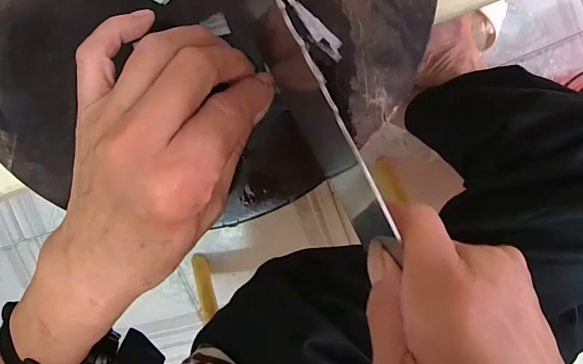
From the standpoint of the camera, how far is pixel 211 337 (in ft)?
1.181

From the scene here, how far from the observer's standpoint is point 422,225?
15.0 centimetres

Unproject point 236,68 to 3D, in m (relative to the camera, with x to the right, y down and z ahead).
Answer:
(-0.024, -0.050, 0.184)

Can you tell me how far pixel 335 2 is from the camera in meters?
0.207

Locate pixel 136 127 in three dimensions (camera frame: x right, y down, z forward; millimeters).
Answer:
(-58, -20, 155)

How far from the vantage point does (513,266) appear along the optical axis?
145 mm

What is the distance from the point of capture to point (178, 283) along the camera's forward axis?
79.9cm

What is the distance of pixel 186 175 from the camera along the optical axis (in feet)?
0.506

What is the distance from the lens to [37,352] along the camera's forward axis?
200 millimetres

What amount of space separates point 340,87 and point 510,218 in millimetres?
160

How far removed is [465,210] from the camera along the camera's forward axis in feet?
1.133

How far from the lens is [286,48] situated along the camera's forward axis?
21.3cm

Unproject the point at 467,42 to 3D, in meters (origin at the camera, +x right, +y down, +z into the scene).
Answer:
(0.222, -0.166, 0.491)
